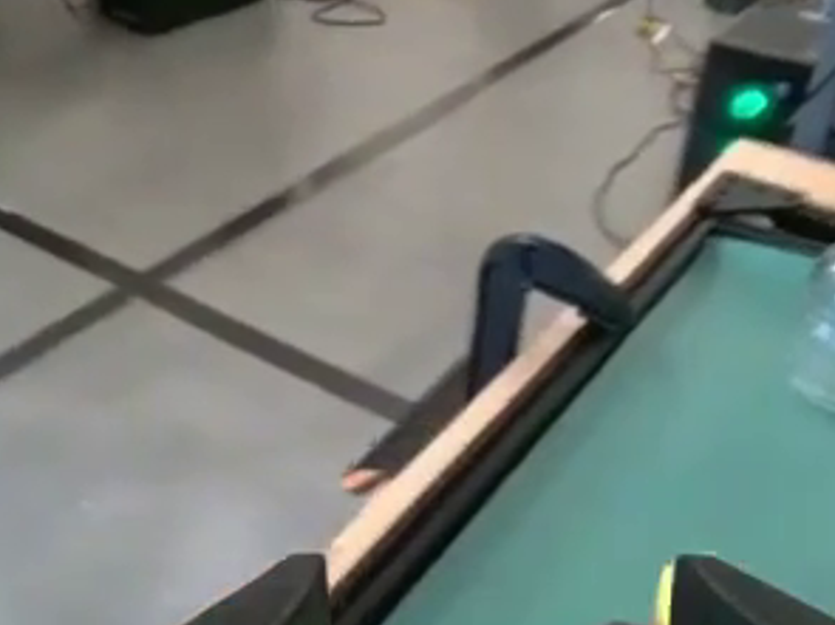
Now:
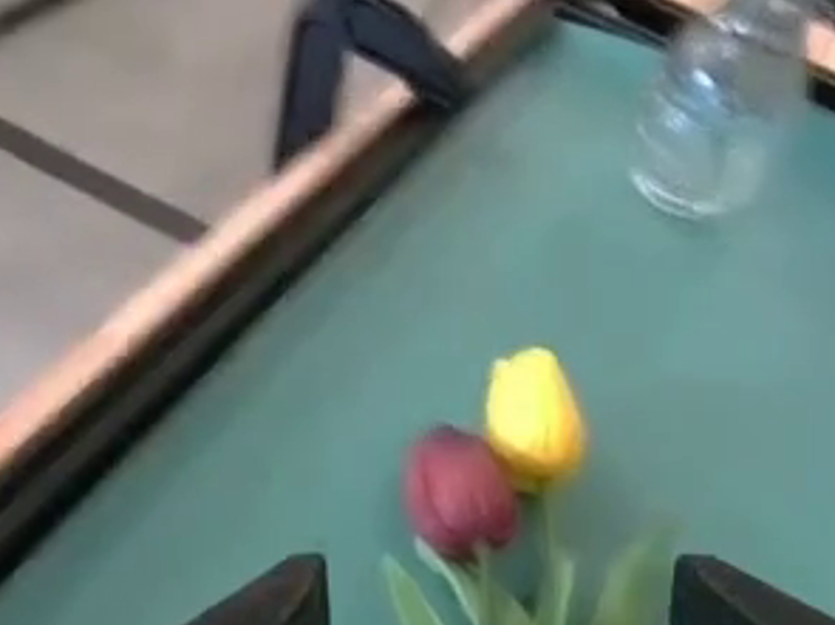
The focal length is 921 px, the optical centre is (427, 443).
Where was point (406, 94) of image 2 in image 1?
[580, 320]
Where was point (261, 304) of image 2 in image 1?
[464, 516]
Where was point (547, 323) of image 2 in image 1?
[714, 522]
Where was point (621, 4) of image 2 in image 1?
[773, 213]
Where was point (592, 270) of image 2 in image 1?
[753, 469]
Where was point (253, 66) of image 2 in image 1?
[443, 252]
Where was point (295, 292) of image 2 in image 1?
[491, 504]
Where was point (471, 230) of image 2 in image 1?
[641, 439]
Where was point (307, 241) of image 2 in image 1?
[499, 460]
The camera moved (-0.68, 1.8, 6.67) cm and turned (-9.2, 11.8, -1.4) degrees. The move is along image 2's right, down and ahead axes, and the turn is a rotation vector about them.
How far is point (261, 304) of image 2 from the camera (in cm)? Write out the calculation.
Same point in image 1: (464, 516)
Lens distortion: small
With the camera's turn undone = (464, 516) rotated by (9.2, -11.8, 1.4) degrees = (272, 366)
Disparity in y = 366 - 304 = 62 px
Pixels from centre = 366 - 443 = -77 px
Depth = (focal length × move down - pixels from centre × move ahead) / disparity = (921 × 1.8 - (-77) × 6.67) / 62 = (1657.8 - (-513.59)) / 62 = 2171.39 / 62 = 35.0 cm
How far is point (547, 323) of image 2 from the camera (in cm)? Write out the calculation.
Same point in image 1: (714, 522)
Lens distortion: small
With the camera's turn undone = (714, 522) rotated by (9.2, -11.8, 1.4) degrees = (515, 378)
Disparity in y = 378 - 323 = 55 px
Pixels from centre = 378 - 443 = -65 px
Depth = (focal length × move down - pixels from centre × move ahead) / disparity = (921 × 1.8 - (-65) × 6.67) / 55 = (1657.8 - (-433.55)) / 55 = 2091.35 / 55 = 38.0 cm
